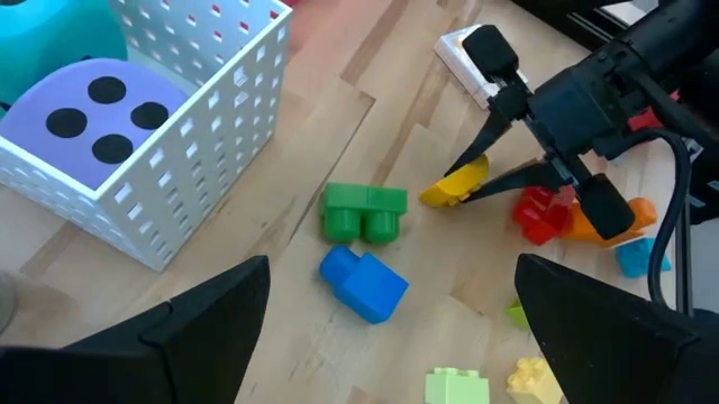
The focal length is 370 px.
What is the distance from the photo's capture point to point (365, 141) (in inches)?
13.02

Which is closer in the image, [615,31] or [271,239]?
[271,239]

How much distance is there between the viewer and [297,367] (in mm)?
242

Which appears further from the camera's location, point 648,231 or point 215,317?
point 648,231

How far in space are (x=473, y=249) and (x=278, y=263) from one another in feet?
0.550

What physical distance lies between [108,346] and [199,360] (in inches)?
0.68

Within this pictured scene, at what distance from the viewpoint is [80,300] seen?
22.2cm

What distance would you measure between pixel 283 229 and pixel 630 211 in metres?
0.256

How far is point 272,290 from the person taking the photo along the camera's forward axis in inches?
10.12

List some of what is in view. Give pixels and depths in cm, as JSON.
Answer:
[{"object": "blue brick", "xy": [362, 283], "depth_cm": 24.6}, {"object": "purple die", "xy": [94, 107], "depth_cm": 18.5}, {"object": "green brick", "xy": [365, 212], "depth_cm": 27.3}]

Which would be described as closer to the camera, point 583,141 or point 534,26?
point 583,141

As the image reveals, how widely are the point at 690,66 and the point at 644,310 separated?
0.840ft

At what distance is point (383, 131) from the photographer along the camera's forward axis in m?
0.341

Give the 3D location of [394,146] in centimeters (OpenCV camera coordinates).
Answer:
(3.0, -5.5, 33.8)

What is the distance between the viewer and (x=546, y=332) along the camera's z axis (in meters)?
0.092

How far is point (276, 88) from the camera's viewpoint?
24.7 centimetres

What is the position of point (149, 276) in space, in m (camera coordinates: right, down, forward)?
(-0.140, 0.047, 0.238)

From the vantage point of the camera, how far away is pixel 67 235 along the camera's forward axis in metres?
0.233
